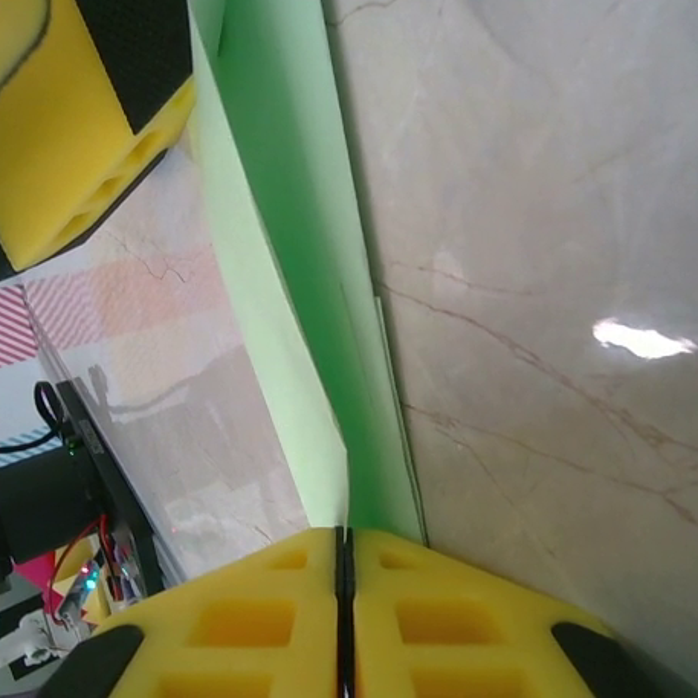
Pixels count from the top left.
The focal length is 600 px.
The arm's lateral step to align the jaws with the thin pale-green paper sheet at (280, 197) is 10 millimeters to the left.
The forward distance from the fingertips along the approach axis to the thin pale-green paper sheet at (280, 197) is 23 millimeters.
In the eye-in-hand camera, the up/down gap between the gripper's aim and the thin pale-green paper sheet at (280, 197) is 51 millimeters up.
